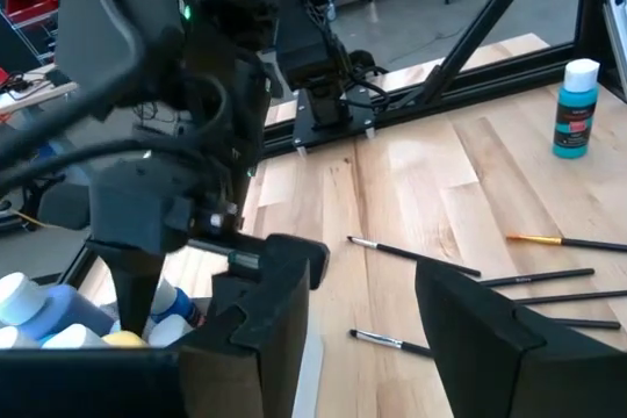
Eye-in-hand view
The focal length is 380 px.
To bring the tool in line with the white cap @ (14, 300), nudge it left.
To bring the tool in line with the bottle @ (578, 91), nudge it right.
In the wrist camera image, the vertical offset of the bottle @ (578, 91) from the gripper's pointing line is 4.3 centimetres up.
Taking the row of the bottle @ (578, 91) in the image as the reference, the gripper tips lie below it.
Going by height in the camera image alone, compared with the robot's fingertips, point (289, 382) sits lower.
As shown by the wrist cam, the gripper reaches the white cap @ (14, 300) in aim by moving down.
